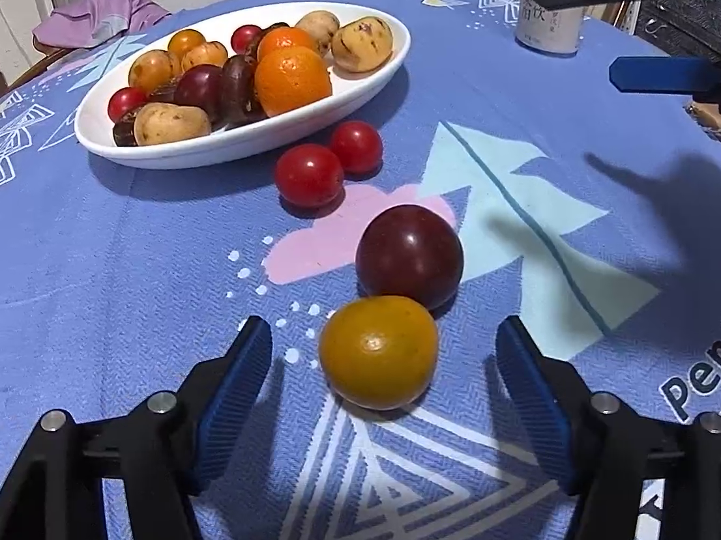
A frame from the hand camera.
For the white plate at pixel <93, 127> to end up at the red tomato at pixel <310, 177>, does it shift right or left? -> Right.
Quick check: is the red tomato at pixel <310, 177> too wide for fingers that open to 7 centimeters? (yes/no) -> No.
